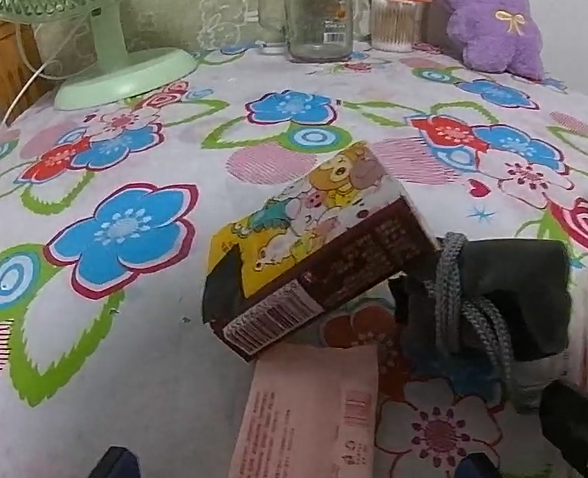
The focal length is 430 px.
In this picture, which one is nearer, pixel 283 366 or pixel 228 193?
pixel 283 366

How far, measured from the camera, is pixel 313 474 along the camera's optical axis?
3.89 inches

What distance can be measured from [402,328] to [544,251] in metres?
0.06

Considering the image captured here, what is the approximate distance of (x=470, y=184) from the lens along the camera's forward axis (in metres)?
0.23

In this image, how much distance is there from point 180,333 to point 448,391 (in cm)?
9.9

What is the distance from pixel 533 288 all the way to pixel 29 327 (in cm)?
19.2

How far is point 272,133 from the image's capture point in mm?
292

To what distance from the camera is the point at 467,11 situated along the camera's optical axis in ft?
1.48

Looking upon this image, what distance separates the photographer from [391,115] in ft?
1.04

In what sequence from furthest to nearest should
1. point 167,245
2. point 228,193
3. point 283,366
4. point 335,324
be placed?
1. point 228,193
2. point 167,245
3. point 335,324
4. point 283,366

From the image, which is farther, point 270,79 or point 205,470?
point 270,79

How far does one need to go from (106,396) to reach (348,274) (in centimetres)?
9.3

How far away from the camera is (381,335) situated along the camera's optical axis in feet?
0.49

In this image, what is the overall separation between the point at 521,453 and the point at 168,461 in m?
0.11

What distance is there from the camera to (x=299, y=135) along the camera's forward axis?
28.6 cm

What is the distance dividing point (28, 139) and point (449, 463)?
435mm

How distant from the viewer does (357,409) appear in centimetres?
11.4

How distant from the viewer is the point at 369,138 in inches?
11.06

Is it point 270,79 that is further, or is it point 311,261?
point 270,79

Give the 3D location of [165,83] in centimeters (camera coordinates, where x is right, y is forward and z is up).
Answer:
(-13.5, 42.7, 17.4)

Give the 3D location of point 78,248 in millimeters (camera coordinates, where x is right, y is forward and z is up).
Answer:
(-111, 201, 0)

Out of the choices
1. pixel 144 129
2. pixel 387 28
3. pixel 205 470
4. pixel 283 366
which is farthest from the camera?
pixel 387 28

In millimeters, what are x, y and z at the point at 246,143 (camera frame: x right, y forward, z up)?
(-31, 281, 65)
